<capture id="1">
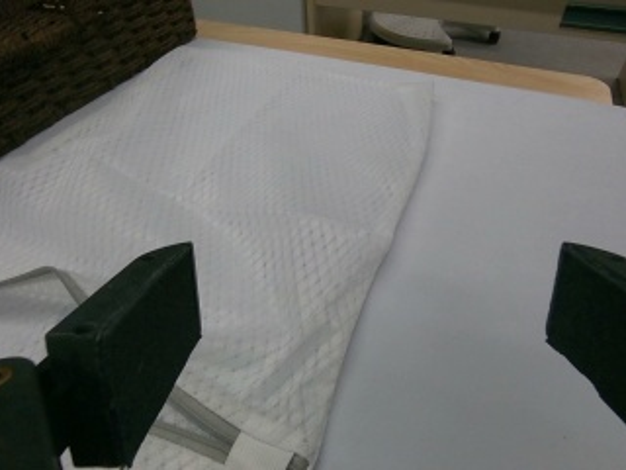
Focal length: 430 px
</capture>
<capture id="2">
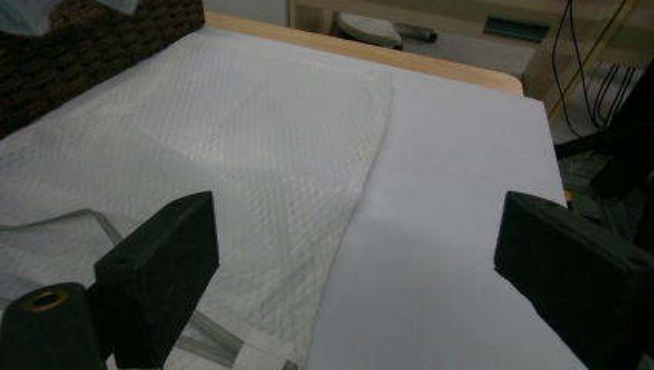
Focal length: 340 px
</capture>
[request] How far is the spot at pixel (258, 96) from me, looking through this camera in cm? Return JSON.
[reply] {"result_cm": 33.8}
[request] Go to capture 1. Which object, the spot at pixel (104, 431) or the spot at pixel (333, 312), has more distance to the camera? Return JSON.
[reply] {"result": "spot at pixel (333, 312)"}
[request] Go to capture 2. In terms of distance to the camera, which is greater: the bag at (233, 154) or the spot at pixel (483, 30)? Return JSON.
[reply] {"result": "spot at pixel (483, 30)"}
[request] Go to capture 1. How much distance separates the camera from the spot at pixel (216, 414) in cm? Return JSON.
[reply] {"result_cm": 18.1}
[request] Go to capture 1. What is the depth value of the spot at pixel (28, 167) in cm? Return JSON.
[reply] {"result_cm": 30.4}
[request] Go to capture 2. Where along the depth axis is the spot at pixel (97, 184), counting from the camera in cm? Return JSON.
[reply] {"result_cm": 24.2}
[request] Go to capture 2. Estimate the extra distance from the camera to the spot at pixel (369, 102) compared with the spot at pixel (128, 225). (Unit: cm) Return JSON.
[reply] {"result_cm": 12.0}
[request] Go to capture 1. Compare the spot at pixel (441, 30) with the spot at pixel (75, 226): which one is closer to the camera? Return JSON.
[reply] {"result": "spot at pixel (75, 226)"}
